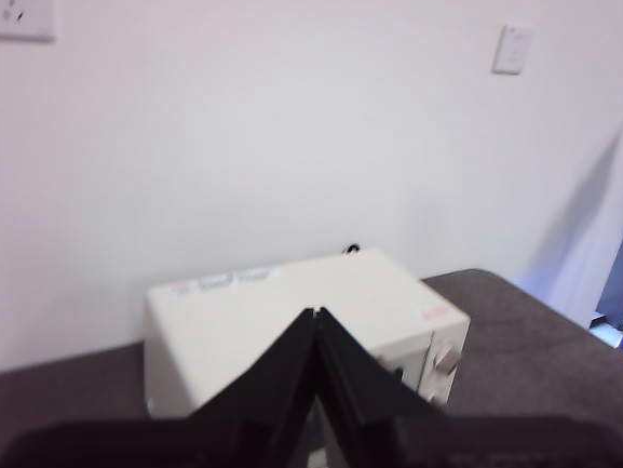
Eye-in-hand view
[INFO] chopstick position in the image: chopstick not found
[INFO] real distance the surface at <118, 284> to the surface at <21, 294>: 13.2 centimetres
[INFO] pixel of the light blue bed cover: light blue bed cover not visible
[INFO] oven position in the image: <274, 309>
